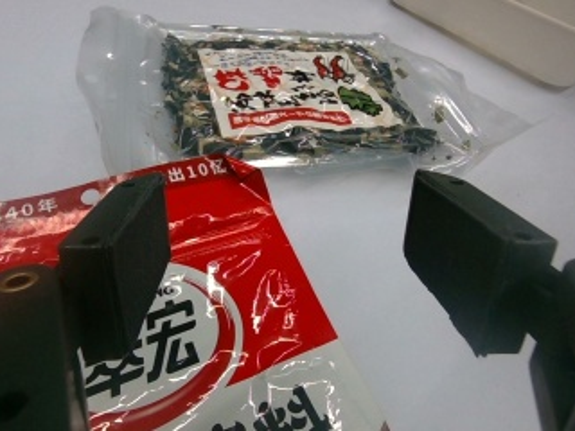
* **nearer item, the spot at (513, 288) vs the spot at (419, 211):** the spot at (513, 288)
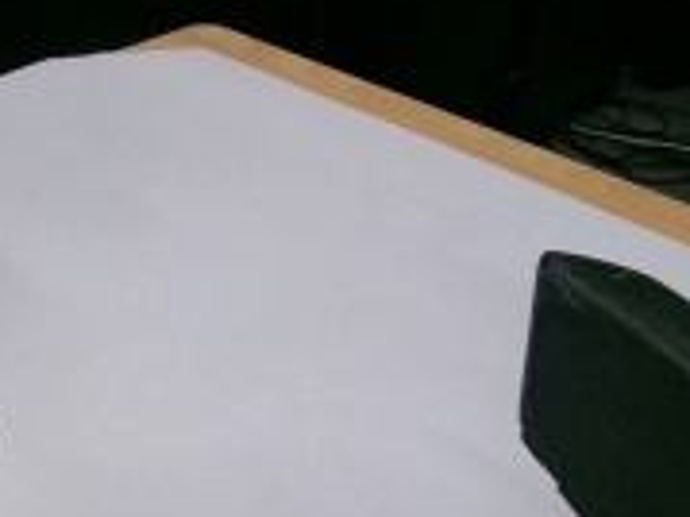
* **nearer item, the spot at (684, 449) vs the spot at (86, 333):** the spot at (684, 449)
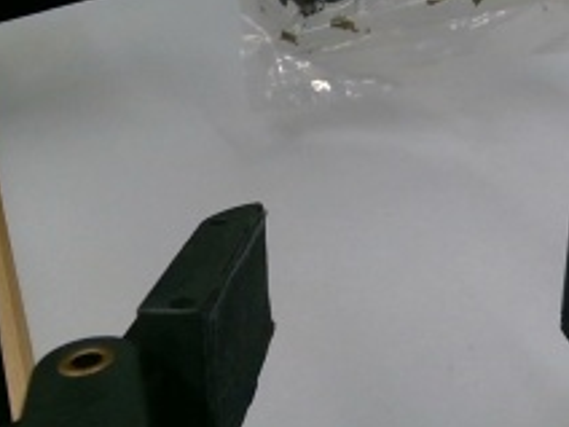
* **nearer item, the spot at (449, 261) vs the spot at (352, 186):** the spot at (449, 261)
